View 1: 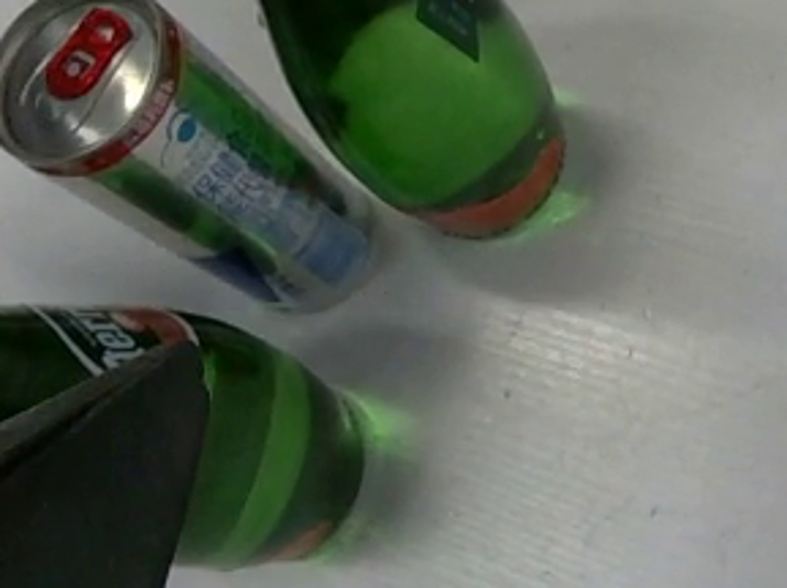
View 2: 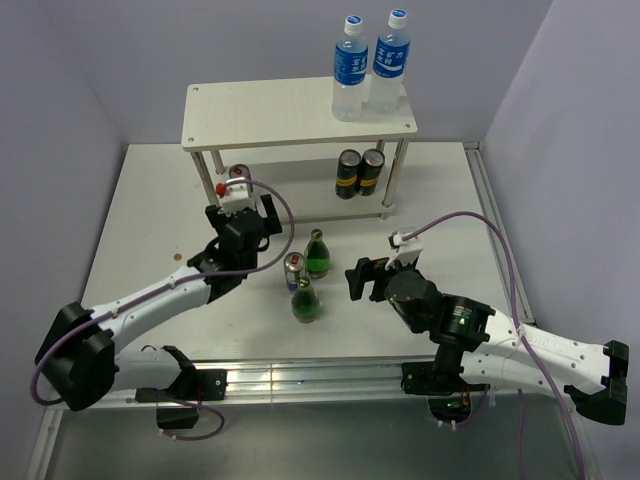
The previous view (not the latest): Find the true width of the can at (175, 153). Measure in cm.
4.8
